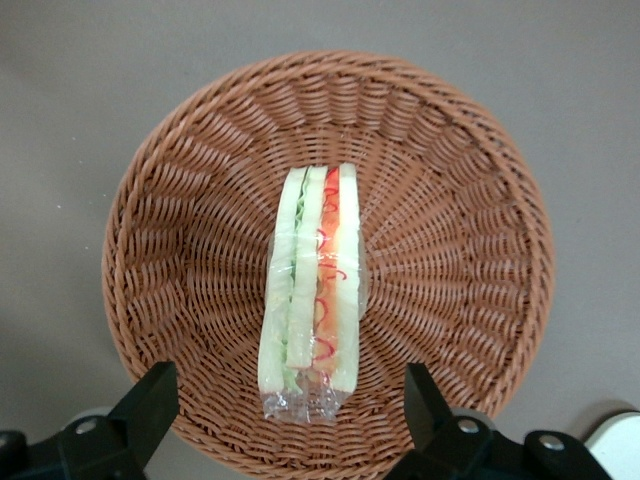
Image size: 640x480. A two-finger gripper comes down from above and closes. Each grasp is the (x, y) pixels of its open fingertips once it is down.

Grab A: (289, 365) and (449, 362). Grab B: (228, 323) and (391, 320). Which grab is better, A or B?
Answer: B

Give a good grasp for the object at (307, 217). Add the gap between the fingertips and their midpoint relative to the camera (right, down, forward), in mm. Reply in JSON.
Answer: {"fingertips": [[245, 311], [378, 298]], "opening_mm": 72, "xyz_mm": [-6, 32, 210]}

